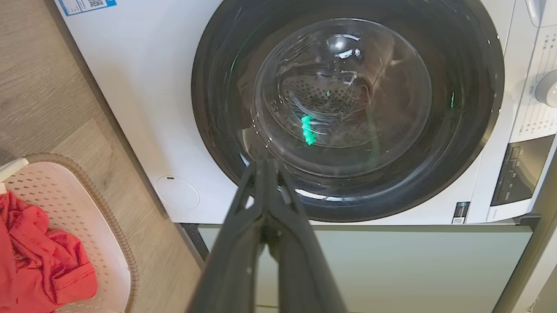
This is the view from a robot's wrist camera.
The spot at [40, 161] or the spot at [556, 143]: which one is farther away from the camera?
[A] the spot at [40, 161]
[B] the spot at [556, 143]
[B]
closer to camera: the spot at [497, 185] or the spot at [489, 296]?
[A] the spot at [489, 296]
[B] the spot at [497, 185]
[B]
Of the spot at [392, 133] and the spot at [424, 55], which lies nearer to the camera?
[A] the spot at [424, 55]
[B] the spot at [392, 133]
[A]
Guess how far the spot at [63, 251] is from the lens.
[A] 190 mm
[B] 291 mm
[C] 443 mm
[C]
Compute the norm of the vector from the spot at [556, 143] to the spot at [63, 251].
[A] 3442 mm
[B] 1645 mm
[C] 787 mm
[C]
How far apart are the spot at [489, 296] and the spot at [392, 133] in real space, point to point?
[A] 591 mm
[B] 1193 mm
[A]
